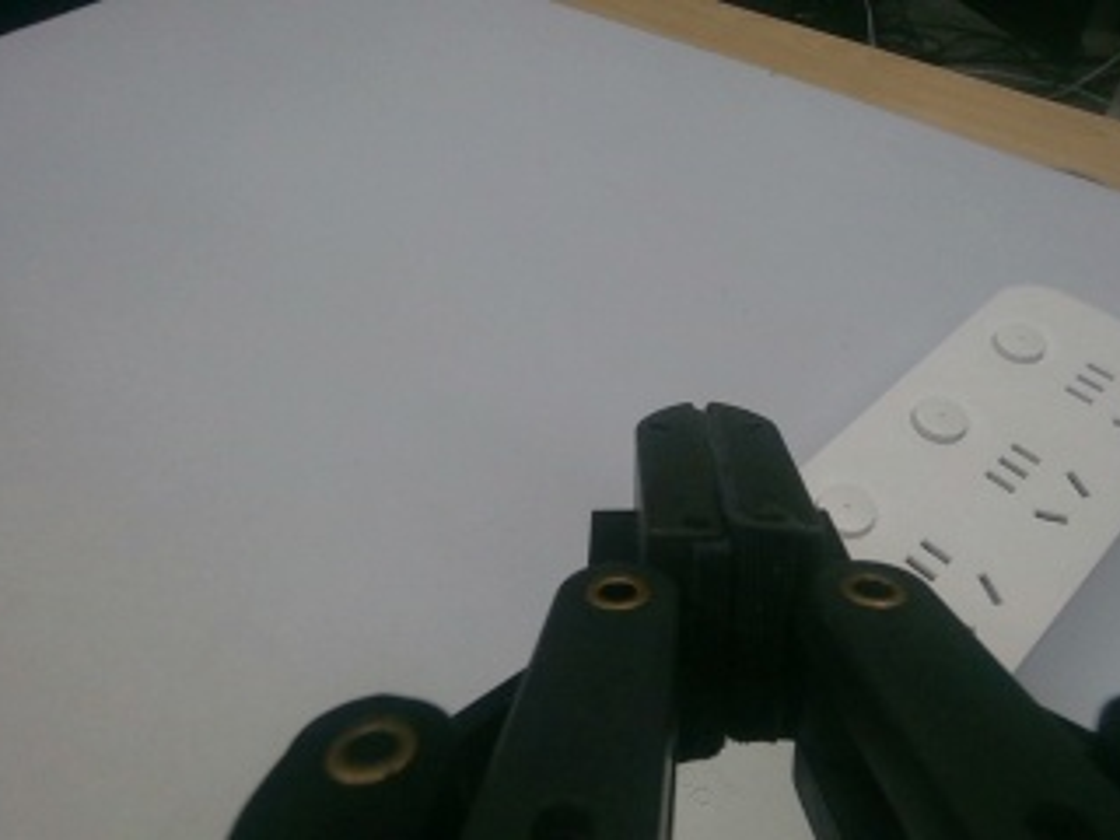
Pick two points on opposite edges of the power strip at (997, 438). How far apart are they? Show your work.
Physical span ≈ 6.5 cm
Edge pixels: (910, 371), (1118, 531)
Span in pixels = √((1118 − 910)² + (531 − 371)²) = 262 px
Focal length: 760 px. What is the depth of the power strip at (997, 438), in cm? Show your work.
Depth = focal length × physical span / span in pixels = 760 × 6.5 / 262 = 18.9 cm
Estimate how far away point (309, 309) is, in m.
0.29
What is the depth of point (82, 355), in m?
0.28
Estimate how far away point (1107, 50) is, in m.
1.41
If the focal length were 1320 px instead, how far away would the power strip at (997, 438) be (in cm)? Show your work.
Depth = focal length × physical span / span in pixels = 1320 × 6.5 / 262 = 32.7 cm
